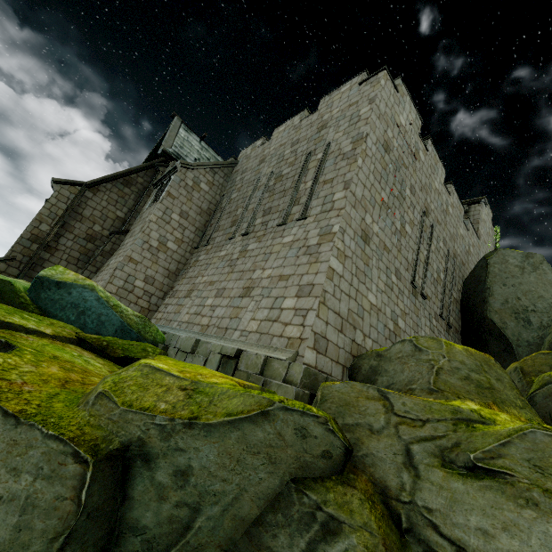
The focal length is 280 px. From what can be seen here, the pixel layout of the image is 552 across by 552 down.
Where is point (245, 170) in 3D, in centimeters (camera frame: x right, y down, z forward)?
(-170, -584, 1567)

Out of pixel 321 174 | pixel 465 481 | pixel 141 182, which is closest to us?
pixel 465 481

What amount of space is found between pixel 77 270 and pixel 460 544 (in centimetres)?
1762

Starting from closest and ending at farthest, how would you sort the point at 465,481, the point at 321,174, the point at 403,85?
1. the point at 465,481
2. the point at 321,174
3. the point at 403,85

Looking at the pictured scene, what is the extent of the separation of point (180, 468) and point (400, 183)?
36.6 feet

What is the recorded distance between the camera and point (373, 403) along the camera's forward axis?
12.6ft

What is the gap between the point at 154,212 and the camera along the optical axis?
13.9m

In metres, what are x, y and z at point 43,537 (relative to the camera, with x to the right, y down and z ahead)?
(-1.76, 1.97, 2.18)

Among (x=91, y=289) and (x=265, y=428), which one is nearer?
(x=265, y=428)

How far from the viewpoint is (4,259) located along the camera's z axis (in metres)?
12.8

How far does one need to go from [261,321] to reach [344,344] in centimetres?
209

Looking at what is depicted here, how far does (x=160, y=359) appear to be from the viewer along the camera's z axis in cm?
489

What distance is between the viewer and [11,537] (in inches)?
83.8

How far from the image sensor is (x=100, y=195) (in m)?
15.9

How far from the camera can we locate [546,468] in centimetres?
238

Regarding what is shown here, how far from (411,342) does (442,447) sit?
6.53 ft

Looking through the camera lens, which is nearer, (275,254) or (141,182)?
(275,254)

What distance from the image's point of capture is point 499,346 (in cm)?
1214

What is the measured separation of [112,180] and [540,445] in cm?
1927

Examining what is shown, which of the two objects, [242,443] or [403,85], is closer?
[242,443]

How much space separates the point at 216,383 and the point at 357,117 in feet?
33.7

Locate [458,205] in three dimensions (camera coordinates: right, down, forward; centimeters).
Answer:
(1012, -394, 1570)

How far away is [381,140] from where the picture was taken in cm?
995
